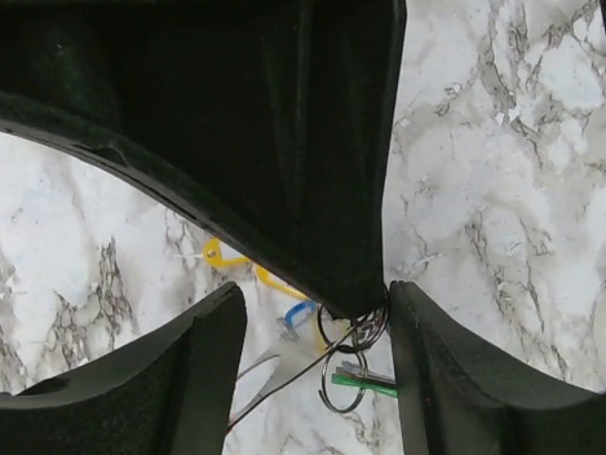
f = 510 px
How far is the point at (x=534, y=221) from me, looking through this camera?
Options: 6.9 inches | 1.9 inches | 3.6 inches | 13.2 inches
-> 13.2 inches
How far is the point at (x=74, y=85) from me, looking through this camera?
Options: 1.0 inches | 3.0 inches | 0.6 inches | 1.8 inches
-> 3.0 inches
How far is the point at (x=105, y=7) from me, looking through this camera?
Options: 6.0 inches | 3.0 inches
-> 3.0 inches
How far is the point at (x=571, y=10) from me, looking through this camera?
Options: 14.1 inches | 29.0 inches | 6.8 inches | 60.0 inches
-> 14.1 inches
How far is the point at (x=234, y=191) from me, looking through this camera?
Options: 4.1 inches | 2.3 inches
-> 4.1 inches
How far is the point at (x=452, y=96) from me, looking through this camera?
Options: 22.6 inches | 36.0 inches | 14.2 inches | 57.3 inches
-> 14.2 inches
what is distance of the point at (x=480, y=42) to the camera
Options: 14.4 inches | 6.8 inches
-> 14.4 inches
